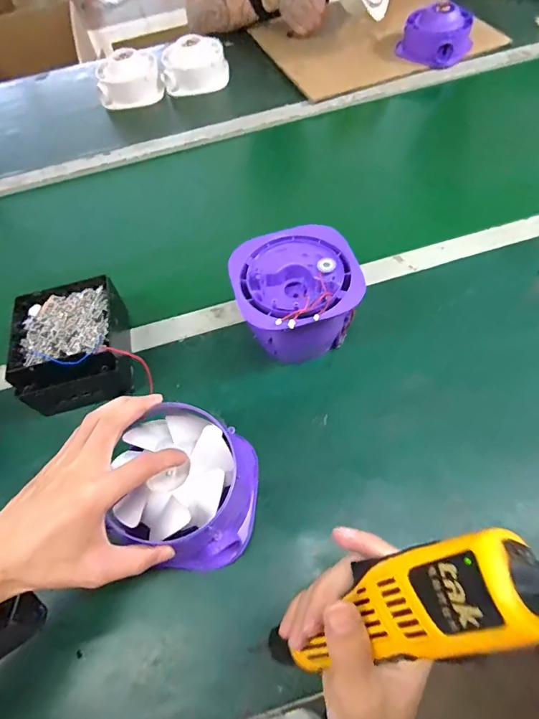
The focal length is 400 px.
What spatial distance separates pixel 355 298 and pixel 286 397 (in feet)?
0.47

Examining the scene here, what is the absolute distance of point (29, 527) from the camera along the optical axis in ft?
0.89

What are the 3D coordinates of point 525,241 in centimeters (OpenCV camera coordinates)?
(35.5, -16.3, 55.5)

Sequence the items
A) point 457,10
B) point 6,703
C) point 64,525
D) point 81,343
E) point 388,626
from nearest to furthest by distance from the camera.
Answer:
1. point 388,626
2. point 64,525
3. point 6,703
4. point 81,343
5. point 457,10

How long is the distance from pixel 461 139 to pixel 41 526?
1.25 metres

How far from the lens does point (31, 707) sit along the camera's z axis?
34.2 cm

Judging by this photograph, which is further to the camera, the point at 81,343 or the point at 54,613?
the point at 81,343

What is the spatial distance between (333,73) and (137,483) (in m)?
0.90

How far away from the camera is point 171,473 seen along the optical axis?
0.37 m

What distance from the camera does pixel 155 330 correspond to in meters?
0.54

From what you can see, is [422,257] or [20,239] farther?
[20,239]

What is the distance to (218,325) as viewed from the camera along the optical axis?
1.759 ft

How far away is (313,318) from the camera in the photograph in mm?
406

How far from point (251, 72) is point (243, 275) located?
73.0cm

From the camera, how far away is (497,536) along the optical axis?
0.541ft

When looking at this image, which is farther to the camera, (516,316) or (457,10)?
(457,10)

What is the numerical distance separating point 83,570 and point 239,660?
0.17 metres

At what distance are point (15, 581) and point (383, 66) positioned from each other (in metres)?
1.03

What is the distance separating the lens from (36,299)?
0.52 m

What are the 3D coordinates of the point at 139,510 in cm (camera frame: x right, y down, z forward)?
(-10.9, 12.6, 33.5)

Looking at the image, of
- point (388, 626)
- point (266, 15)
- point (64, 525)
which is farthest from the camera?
point (266, 15)

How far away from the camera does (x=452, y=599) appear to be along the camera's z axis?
165 mm

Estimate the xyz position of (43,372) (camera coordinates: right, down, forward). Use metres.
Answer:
(-0.250, 0.014, 0.443)
